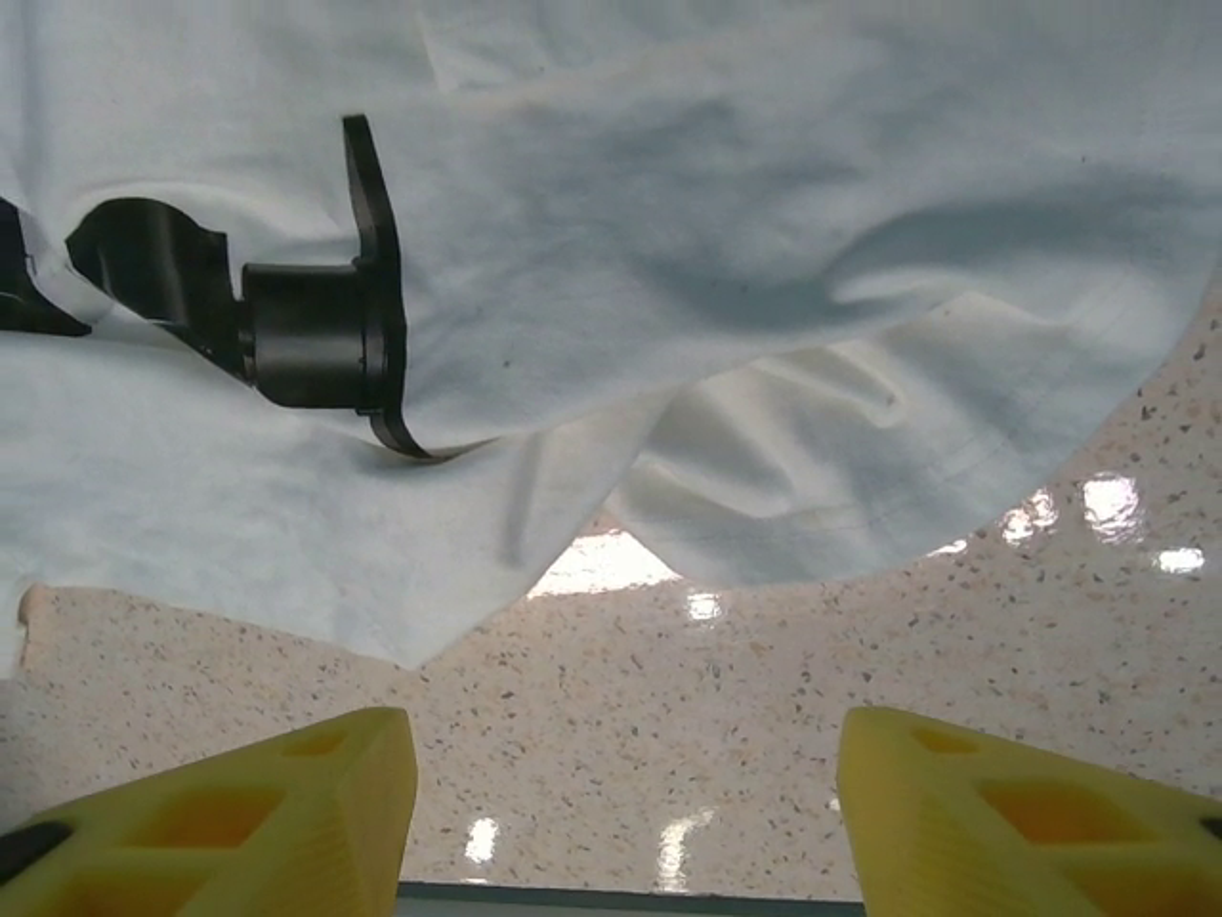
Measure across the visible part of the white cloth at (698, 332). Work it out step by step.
Actual size ≈ 31.7 cm
Opposite edges: (98, 332), (1180, 332)
Size in pixels = 1180 - 98 = 1082 px
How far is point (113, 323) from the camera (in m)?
0.251
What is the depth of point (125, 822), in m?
0.064
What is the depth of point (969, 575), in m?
0.207
